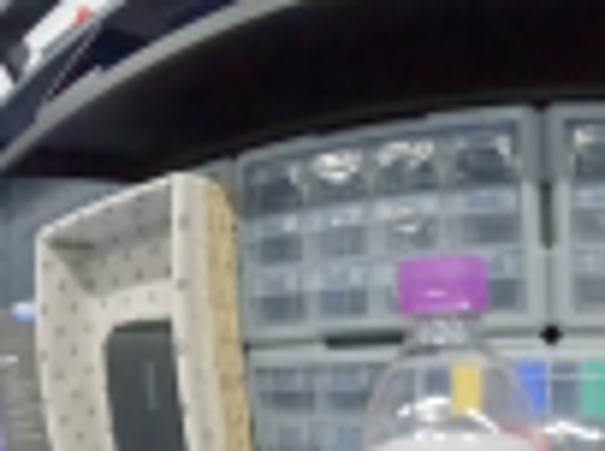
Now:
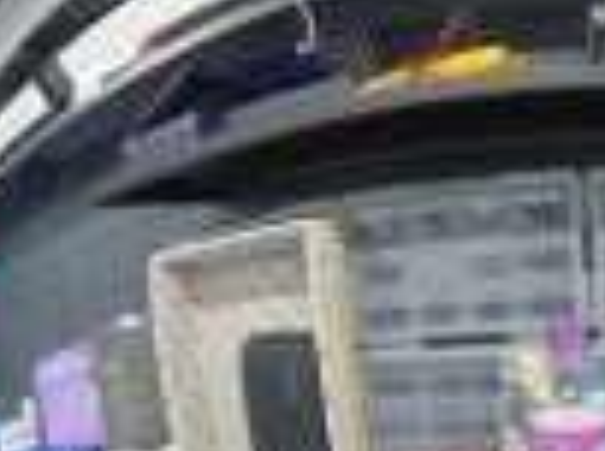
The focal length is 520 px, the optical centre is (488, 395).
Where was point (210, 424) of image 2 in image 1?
[97, 433]
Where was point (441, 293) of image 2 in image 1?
[348, 274]
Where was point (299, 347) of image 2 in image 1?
[158, 337]
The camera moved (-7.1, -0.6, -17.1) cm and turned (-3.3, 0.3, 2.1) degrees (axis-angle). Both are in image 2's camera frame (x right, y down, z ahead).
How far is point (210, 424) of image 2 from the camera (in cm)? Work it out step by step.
Match in image 1: (97, 433)
Lens distortion: too large to triangulate
Depth ≈ 64.4 cm
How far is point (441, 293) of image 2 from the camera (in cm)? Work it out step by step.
Match in image 1: (348, 274)
Lens distortion: too large to triangulate
Depth ≈ 57.8 cm
